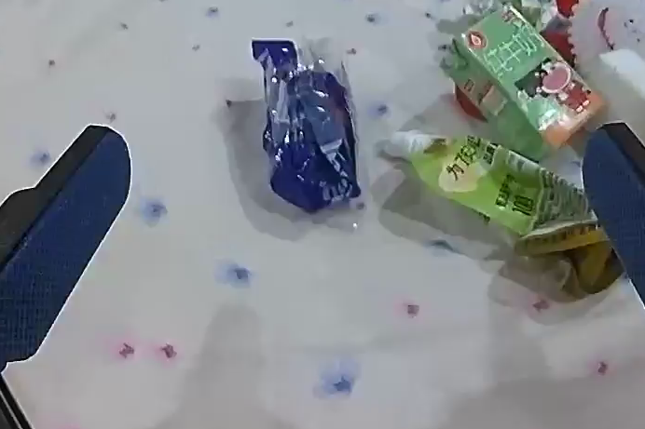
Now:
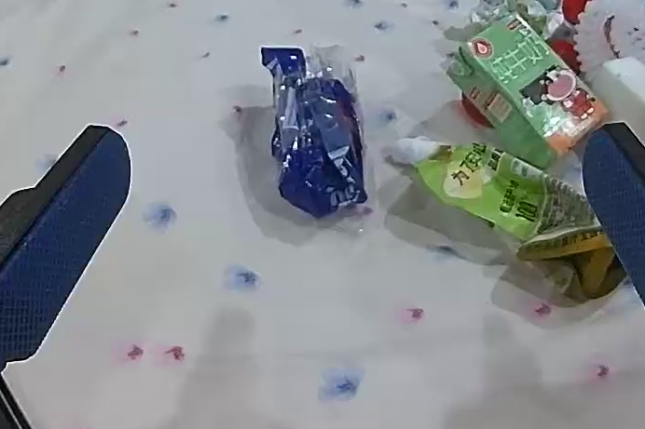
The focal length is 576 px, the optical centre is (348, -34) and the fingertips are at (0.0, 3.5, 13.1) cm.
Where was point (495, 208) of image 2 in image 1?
[490, 202]
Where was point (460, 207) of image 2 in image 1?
[455, 200]
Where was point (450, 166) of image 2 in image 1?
[445, 159]
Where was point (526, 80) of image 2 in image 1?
[520, 72]
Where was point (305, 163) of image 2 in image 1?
[297, 157]
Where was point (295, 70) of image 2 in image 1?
[286, 62]
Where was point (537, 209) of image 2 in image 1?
[533, 203]
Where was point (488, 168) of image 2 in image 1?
[484, 162]
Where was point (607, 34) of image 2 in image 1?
[601, 27]
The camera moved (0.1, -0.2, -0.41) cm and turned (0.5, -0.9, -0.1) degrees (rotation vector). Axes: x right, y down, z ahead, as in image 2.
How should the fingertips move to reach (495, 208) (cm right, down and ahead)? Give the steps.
Match in image 1: (490, 202)
Lens distortion: too large to triangulate
Depth ~ 25.1 cm
Right of the camera ~ 7.0 cm
Down from the camera ~ 11.6 cm
Offset = (right, down, depth) - fingertips = (7.0, 11.6, 25.1) - (0.0, 3.5, 13.1) = (7.0, 8.1, 12.0) cm
Is that point where the fingertips would close? no
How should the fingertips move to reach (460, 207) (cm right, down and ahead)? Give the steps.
Match in image 1: (455, 200)
Lens distortion: too large to triangulate
Depth ~ 24.9 cm
Right of the camera ~ 5.2 cm
Down from the camera ~ 11.3 cm
Offset = (right, down, depth) - fingertips = (5.2, 11.3, 24.9) - (0.0, 3.5, 13.1) = (5.2, 7.8, 11.8) cm
Is that point where the fingertips would close? no
